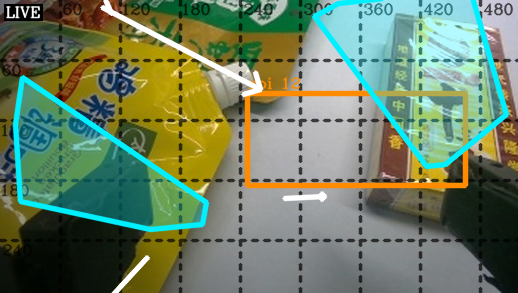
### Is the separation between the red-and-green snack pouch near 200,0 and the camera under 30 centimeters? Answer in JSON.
{"result": true}

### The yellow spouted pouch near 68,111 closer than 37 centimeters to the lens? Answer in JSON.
{"result": true}

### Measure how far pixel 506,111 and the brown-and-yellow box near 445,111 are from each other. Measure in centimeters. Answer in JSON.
{"result_cm": 2.9}

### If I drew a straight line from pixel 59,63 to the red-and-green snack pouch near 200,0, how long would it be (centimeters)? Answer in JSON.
{"result_cm": 10.6}

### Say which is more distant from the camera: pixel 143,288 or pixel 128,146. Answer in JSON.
{"result": "pixel 128,146"}

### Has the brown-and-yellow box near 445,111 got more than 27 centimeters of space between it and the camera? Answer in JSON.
{"result": false}

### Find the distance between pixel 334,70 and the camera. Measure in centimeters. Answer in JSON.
{"result_cm": 19.9}

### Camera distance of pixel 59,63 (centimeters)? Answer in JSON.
{"result_cm": 17.5}

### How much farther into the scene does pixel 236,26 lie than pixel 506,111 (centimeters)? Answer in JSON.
{"result_cm": 7.3}

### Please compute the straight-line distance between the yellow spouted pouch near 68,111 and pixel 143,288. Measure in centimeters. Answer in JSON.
{"result_cm": 9.5}

